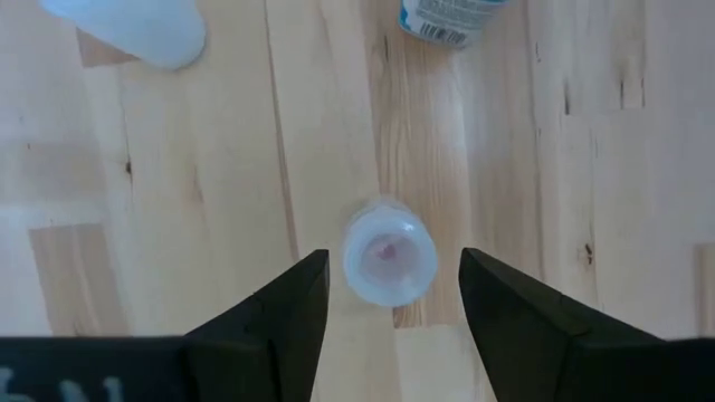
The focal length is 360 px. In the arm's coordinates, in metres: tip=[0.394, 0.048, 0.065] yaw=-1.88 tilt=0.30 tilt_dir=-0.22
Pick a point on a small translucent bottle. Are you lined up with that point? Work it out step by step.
Small translucent bottle: pixel (388, 251)
Where the gripper would land: (393, 256)
Error right in the picture ≈ -0.002 m
Error up in the picture ≈ 0.002 m
Picture right, in the arm's axes = (cos(yaw), sin(yaw)) = (cos(-1.88), sin(-1.88)) = (-0.304, -0.953)
Picture up, in the arm's axes = (-sin(yaw), cos(yaw)) = (0.953, -0.304)
Move = error right · picture right + error up · picture up = -0.002 · (-0.304, -0.953) + 0.002 · (0.953, -0.304) = (0.003, 0.001) m
New position = tip + move = (0.394, 0.048) + (0.003, 0.001) = (0.397, 0.049) m
Distance to move = √(0.003² + 0.001²) = 0.003 m
Lined up (within 0.02 m)? 0.003 < 0.02, so yes
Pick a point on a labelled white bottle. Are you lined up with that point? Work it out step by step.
Labelled white bottle: pixel (453, 17)
Where the gripper would land: (393, 256)
Error right in the picture ≈ 0.023 m
Error up in the picture ≈ 0.086 m
Picture right, in the arm's axes = (cos(yaw), sin(yaw)) = (cos(-1.88), sin(-1.88)) = (-0.304, -0.953)
Picture up, in the arm's axes = (-sin(yaw), cos(yaw)) = (0.953, -0.304)
Move = error right · picture right + error up · picture up = 0.023 · (-0.304, -0.953) + 0.086 · (0.953, -0.304) = (0.075, -0.048) m
New position = tip + move = (0.394, 0.048) + (0.075, -0.048) = (0.469, 0.000) m
Distance to move = √(0.075² + (-0.048)²) = 0.089 m
Lined up (within 0.02 m)? 0.089 ≥ 0.02, so no
